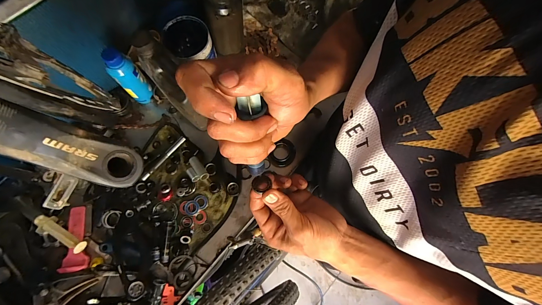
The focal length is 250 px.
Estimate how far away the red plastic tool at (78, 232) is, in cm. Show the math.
Opposite edges: (85, 206), (71, 272)
True size parallel to the image plane ~ 13.1 cm
Size in pixels = sqrt((85 - 71)**2 + (272 - 206)**2) = 67 px
Distance = focal length * true size / size in pixels = 250 * 13.1 / 67 = 48.9 cm
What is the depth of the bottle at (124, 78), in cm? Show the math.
Opposite edges: (102, 50), (151, 98)
True size parallel to the image plane ~ 14.2 cm
Size in pixels = sqrt((151 - 102)**2 + (98 - 50)**2) = 69 px
Distance = focal length * true size / size in pixels = 250 * 14.2 / 69 = 51.4 cm
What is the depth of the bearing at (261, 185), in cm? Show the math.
Opposite edges: (251, 184), (272, 184)
True size parallel to the image plane ~ 2.4 cm
Size in pixels = 272 - 251 = 21 px
Distance = focal length * true size / size in pixels = 250 * 2.4 / 21 = 28.6 cm
